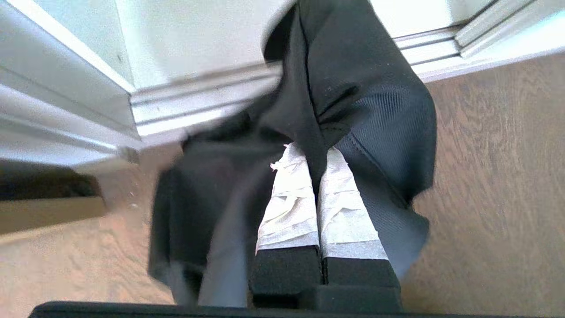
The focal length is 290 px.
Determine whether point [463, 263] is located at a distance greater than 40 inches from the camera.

no

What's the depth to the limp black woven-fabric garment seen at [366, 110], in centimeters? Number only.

12.1

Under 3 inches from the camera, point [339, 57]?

no

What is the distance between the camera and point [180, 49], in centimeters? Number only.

61.3

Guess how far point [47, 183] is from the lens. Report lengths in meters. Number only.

0.529

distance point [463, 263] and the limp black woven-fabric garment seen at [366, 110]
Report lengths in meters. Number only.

0.748

